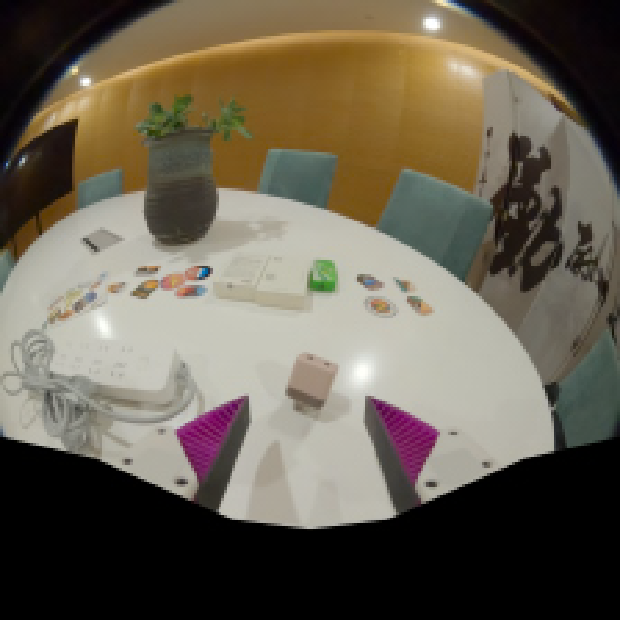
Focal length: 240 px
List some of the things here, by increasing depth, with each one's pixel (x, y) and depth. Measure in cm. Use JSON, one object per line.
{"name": "pink charger cube", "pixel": [311, 380], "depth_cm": 19.4}
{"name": "white box", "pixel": [239, 280], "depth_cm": 36.9}
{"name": "white box", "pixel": [283, 283], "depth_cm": 37.8}
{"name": "colorful sticker", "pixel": [172, 280], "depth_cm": 39.9}
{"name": "colorful sticker", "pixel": [377, 305], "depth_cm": 40.8}
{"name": "green box", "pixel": [322, 278], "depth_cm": 41.5}
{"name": "colorful sticker", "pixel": [413, 303], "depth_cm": 42.9}
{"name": "colorful sticker", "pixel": [197, 272], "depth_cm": 43.0}
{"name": "dark ceramic vase", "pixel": [181, 200], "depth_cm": 43.8}
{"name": "colorful sticker", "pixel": [366, 280], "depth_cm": 46.9}
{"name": "teal chair", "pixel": [447, 222], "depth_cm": 83.5}
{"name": "teal chair", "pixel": [286, 172], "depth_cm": 126.2}

